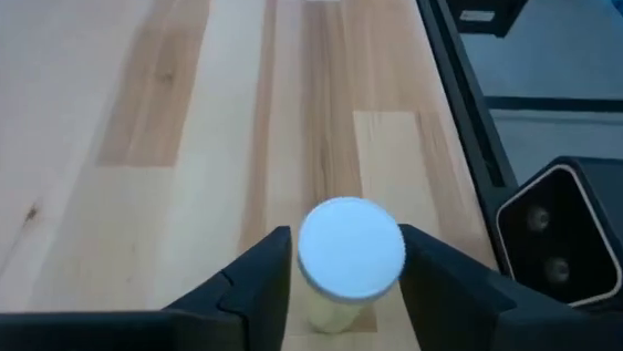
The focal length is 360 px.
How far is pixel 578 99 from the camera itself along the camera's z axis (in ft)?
4.70

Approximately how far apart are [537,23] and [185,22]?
1975mm

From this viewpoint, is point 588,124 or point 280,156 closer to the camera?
point 280,156

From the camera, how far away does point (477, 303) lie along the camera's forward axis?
62 mm

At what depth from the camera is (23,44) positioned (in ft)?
0.70

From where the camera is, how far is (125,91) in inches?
7.72

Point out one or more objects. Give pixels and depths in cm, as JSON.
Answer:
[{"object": "upright pale bottle", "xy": [348, 261], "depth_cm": 8.1}]

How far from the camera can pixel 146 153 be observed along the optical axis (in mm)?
175

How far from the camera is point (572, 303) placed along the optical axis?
11.0cm

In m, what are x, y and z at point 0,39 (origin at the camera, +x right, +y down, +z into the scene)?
(-0.188, -0.082, 0.215)

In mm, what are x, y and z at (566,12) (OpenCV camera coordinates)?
(1260, -806, 1772)

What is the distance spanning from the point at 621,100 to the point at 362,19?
172.1 centimetres

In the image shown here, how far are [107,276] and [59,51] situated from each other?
0.15 m

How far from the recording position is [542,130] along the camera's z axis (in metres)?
1.33

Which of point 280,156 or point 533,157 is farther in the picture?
point 533,157

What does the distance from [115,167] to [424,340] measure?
0.15 metres

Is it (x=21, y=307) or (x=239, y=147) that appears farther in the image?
(x=239, y=147)

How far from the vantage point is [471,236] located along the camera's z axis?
0.515 feet
